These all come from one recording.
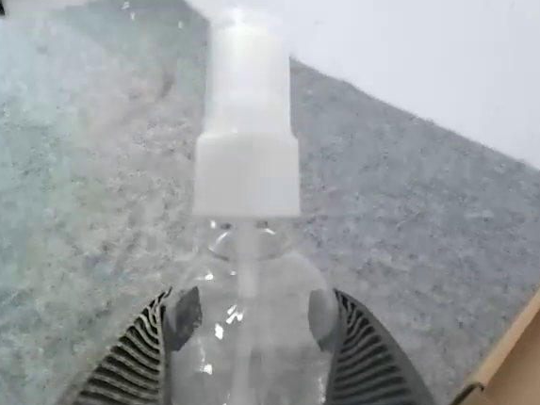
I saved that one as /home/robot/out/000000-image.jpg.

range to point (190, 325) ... 0.11 m.
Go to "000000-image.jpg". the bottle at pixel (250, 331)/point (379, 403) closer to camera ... Point (379, 403).
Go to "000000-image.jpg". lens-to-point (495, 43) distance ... 0.36 m.
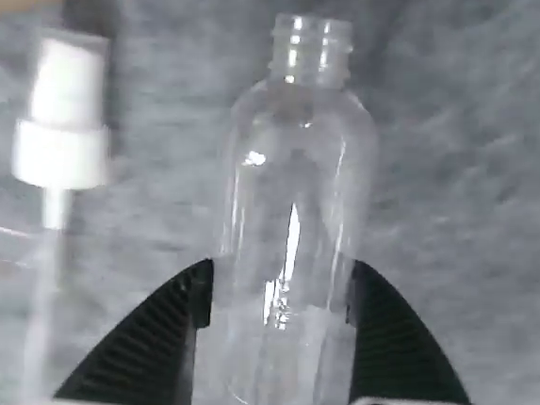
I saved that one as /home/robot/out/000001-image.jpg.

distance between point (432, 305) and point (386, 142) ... 0.07 m.
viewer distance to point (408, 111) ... 0.14 m.
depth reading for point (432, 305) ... 0.17 m.
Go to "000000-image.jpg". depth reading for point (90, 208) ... 0.28 m.
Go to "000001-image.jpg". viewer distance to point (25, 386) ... 0.21 m.
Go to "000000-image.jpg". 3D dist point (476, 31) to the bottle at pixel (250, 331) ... 0.36 m.
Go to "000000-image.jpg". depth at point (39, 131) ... 0.34 m.
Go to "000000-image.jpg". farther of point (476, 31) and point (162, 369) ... Point (476, 31).
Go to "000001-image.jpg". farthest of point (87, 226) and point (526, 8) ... Point (87, 226).
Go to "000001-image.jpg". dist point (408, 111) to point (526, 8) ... 0.04 m.
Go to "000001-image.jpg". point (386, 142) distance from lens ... 0.14 m.
